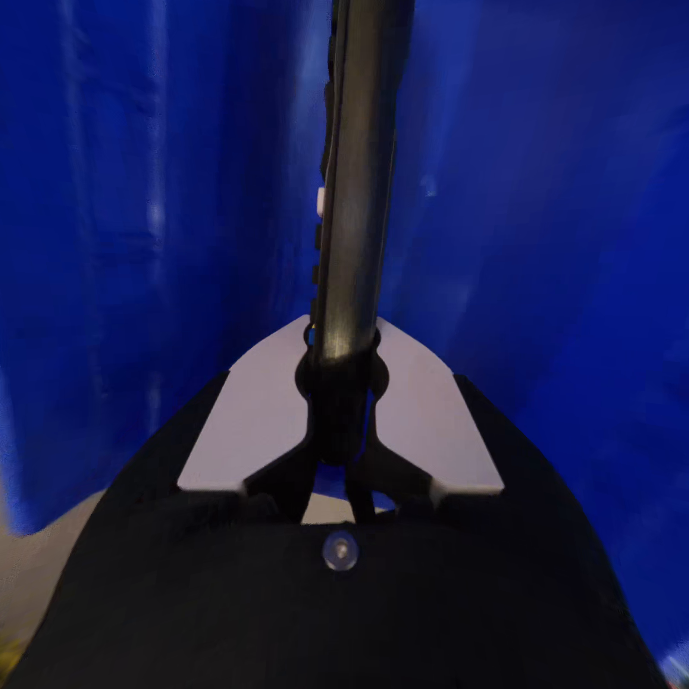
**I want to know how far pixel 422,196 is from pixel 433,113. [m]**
0.033 m

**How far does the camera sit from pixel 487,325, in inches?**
6.4 in

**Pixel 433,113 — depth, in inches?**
5.1 in

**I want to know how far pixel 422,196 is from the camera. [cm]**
14.3 cm

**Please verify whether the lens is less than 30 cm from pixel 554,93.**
Yep

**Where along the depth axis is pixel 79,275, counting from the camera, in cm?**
8.6 cm

